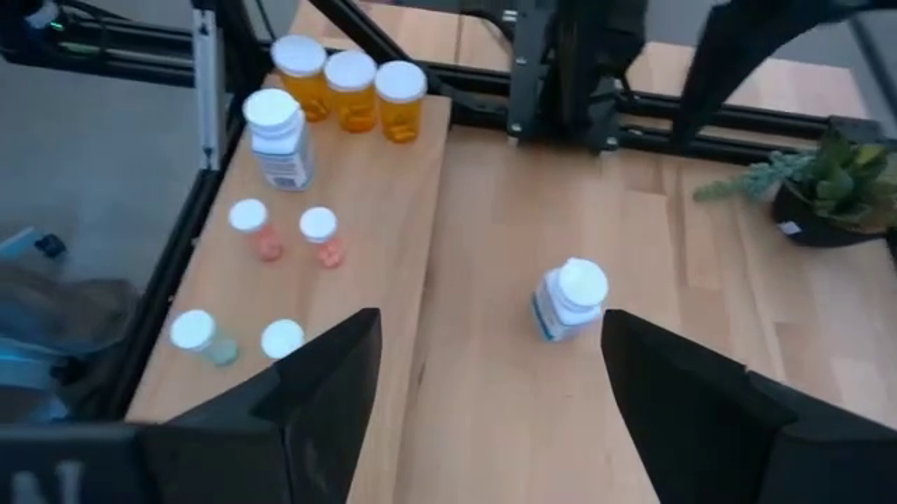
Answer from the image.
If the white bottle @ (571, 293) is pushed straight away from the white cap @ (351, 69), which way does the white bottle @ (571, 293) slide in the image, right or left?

right

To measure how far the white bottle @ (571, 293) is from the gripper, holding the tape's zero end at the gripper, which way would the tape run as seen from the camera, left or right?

right

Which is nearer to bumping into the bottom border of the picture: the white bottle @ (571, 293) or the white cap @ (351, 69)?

the white bottle

